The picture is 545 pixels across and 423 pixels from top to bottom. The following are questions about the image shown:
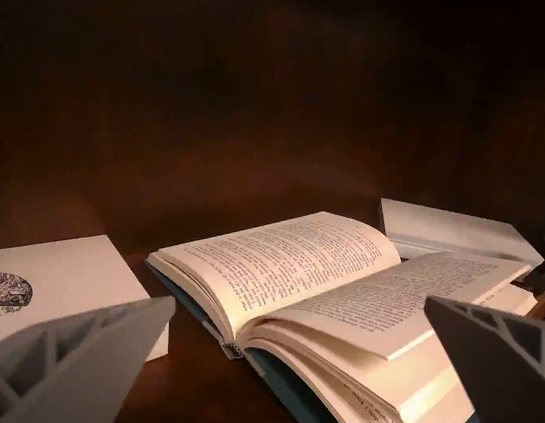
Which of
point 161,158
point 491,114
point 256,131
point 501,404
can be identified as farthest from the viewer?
point 491,114

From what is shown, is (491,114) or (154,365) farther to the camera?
(491,114)

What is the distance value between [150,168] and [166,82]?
0.090 metres

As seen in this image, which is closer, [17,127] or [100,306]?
[100,306]

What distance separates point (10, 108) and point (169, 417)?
10.65 inches

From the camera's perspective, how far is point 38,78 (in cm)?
31.0

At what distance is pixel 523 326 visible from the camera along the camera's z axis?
79 millimetres

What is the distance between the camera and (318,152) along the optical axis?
0.541 metres

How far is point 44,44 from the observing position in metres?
0.302

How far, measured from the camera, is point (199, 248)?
359 millimetres

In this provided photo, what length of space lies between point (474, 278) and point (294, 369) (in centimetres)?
22.1

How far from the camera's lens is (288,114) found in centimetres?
48.2

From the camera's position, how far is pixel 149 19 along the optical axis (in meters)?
0.343

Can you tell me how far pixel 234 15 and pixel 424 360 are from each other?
362mm

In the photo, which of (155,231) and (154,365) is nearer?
(154,365)

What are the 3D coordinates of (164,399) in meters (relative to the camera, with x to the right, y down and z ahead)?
(-0.073, 0.127, 0.258)

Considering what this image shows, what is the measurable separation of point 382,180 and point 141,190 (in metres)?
0.412

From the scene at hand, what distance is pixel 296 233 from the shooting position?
0.412m

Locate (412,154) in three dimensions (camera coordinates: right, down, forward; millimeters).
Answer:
(254, -101, 684)

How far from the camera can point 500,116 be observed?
640 millimetres

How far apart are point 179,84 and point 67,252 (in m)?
0.194

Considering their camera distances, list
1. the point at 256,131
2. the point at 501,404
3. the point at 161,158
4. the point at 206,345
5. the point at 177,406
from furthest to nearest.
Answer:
the point at 256,131
the point at 161,158
the point at 206,345
the point at 177,406
the point at 501,404

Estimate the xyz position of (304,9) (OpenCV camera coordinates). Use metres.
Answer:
(0.037, -0.235, 0.434)
